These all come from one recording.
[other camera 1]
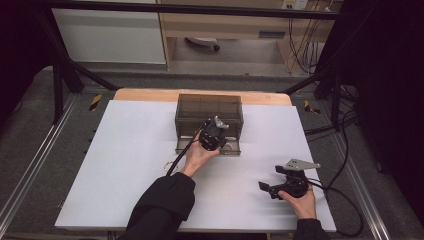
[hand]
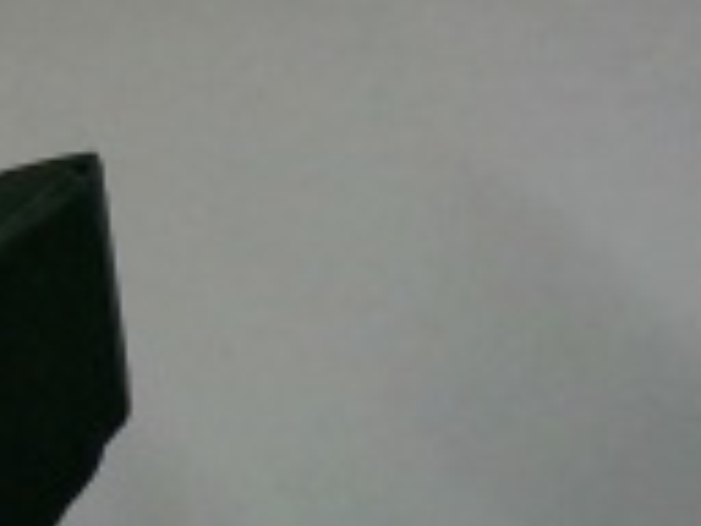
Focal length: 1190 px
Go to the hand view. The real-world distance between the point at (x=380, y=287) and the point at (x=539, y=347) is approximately 2.1 centimetres.
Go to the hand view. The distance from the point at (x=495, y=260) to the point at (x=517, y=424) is 2.1 centimetres.
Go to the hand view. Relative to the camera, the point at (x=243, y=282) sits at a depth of 15.2 centimetres.
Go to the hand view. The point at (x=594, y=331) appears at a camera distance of 13.2 centimetres.
